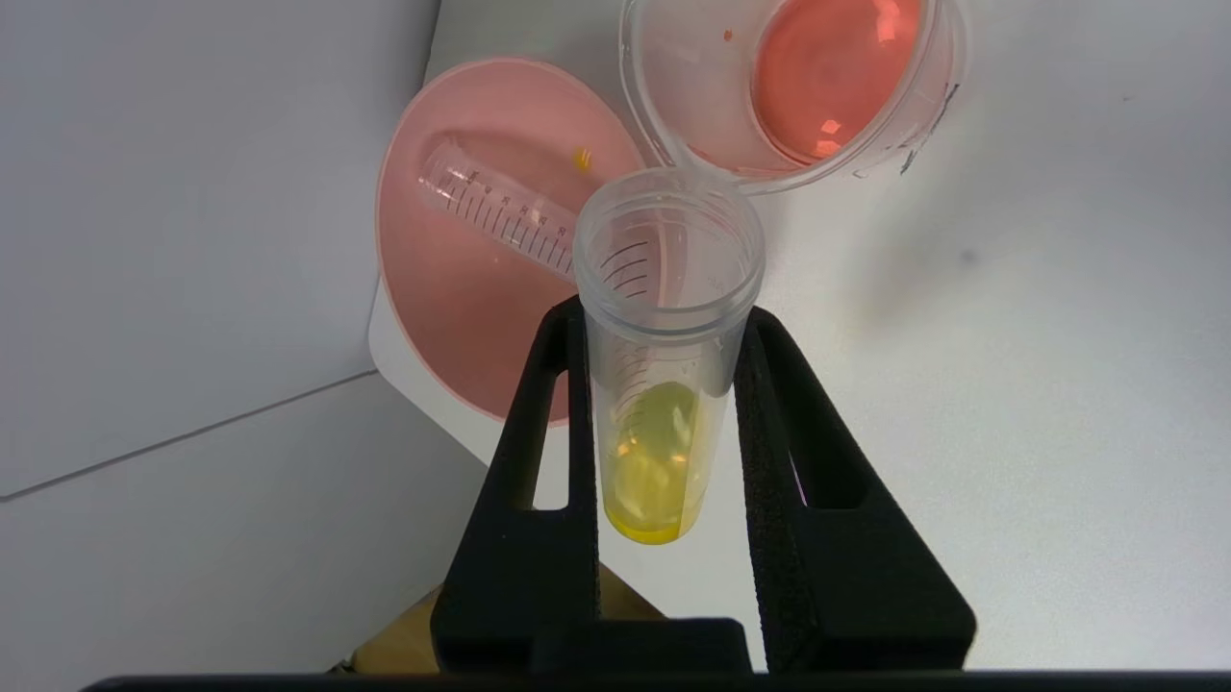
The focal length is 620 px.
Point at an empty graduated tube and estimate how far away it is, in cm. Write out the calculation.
Location: (494, 208)
Opposite edges: (489, 236), (520, 184)
Apparent span = √((520 - 489)² + (236 - 184)²) = 61 px
Real span ≈ 2.7 cm
Distance = focal length × real span / apparent span = 620 × 2.7 / 61 = 27.4 cm
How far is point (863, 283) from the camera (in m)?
0.26
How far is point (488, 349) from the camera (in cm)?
30.5
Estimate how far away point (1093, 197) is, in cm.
20.9
